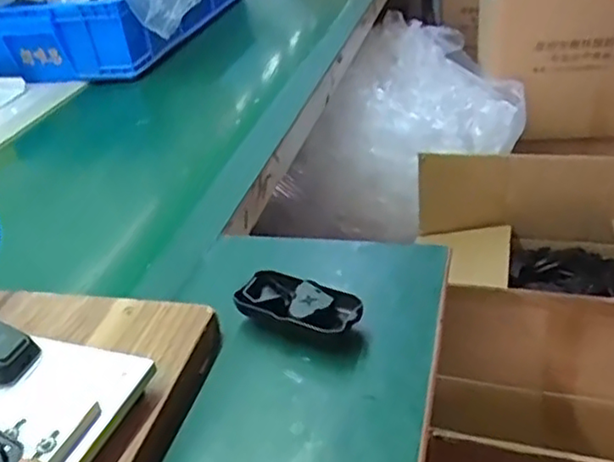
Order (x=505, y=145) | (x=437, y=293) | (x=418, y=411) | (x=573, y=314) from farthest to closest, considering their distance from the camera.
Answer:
1. (x=505, y=145)
2. (x=573, y=314)
3. (x=437, y=293)
4. (x=418, y=411)

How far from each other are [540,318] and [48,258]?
877 mm

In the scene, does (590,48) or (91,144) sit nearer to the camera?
(91,144)

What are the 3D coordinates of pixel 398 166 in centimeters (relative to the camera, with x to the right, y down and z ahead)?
(16.9, -11.9, 121.3)

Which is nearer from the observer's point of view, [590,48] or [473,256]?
[473,256]

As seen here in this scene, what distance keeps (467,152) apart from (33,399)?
94.8cm

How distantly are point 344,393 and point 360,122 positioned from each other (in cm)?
79.6

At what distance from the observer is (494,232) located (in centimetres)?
119.5

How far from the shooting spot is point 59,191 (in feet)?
4.033

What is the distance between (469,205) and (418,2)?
116.6 centimetres

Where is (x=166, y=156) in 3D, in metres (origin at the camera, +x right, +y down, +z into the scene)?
(-0.290, -0.153, 1.349)

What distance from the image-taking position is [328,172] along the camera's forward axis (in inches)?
50.69

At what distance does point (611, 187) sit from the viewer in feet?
3.668

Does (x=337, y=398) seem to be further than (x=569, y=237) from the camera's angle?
No

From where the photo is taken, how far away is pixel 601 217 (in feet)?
3.839

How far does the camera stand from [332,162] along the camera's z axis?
49.84 inches

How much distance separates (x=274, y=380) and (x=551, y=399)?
56.5 cm

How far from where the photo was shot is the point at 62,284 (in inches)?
49.20

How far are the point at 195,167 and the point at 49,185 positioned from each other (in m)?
0.303

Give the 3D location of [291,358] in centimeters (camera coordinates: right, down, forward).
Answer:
(-1.3, 10.6, 54.3)

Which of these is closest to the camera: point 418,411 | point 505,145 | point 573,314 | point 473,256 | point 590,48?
point 418,411

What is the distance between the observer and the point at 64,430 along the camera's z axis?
422mm

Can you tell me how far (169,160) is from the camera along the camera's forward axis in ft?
4.436
